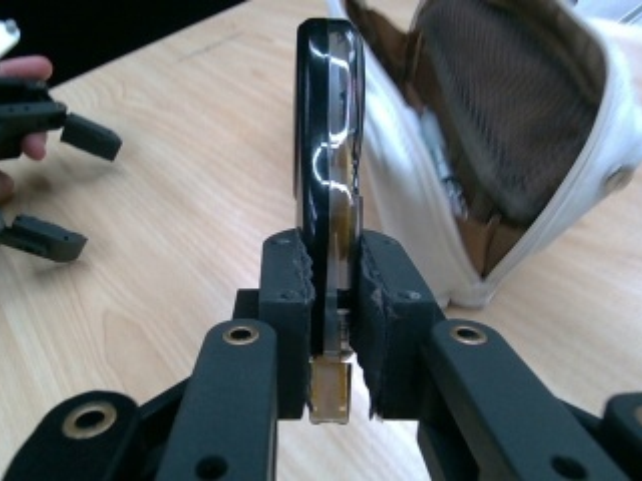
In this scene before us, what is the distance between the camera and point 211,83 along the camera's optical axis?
0.406m

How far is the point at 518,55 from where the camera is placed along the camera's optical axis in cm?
21.8

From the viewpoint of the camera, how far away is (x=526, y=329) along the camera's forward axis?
0.207 m

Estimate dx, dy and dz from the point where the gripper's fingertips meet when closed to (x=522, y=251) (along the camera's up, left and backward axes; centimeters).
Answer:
(0.2, -7.9, -6.8)

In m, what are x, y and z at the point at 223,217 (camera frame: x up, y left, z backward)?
(0.015, 0.063, -0.279)

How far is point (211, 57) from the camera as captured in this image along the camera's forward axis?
444mm

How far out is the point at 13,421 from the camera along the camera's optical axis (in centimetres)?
19.9

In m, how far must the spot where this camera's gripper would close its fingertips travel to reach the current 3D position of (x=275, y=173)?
0.201

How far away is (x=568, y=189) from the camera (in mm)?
161

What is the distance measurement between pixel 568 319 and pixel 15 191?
1.250 feet

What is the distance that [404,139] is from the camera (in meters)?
0.156

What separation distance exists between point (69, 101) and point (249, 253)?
302 millimetres

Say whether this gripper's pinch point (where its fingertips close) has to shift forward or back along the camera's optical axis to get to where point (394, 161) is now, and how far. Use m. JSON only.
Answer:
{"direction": "forward", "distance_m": 0.043}

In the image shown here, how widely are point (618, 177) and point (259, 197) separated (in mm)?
194

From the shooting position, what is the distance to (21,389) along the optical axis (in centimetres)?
21.0

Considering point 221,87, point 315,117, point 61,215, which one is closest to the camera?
point 315,117

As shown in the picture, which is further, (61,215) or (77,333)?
(61,215)

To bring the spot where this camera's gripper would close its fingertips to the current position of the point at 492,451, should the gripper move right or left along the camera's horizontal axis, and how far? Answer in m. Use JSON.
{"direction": "right", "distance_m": 0.018}

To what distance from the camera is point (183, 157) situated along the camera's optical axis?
329 millimetres

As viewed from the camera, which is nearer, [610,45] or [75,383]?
[610,45]

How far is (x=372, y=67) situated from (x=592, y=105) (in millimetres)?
84

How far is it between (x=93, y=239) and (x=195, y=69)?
0.230 meters

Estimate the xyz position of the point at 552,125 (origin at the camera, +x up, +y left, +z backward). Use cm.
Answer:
(4.9, -9.8, -19.2)

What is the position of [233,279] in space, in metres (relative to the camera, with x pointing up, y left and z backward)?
(-0.022, 0.050, -0.244)

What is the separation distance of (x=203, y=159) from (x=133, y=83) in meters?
0.174

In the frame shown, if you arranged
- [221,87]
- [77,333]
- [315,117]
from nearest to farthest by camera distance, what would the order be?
[315,117] → [77,333] → [221,87]

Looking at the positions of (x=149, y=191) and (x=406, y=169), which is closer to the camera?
(x=406, y=169)
